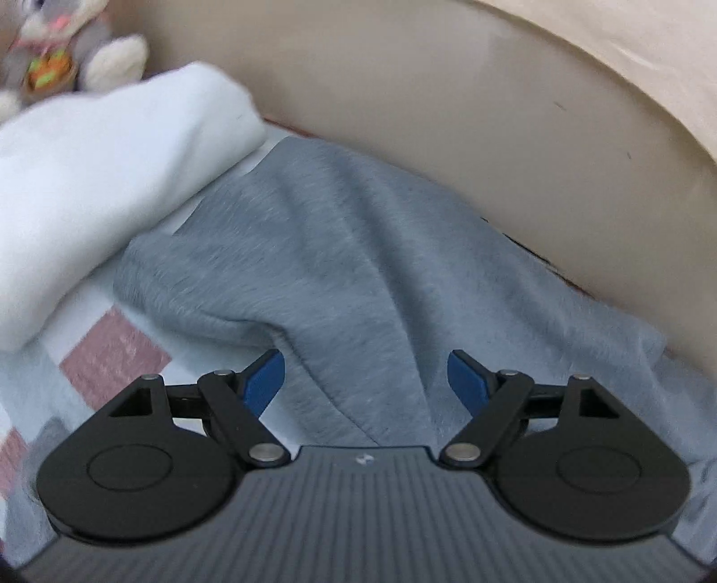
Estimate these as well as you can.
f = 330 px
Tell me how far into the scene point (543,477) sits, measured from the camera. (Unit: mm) 51 mm
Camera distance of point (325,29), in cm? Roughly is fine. 30 cm
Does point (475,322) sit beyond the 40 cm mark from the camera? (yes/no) no
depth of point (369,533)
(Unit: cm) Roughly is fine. 4 cm
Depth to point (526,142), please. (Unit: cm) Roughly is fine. 30 cm
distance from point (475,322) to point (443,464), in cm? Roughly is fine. 25 cm
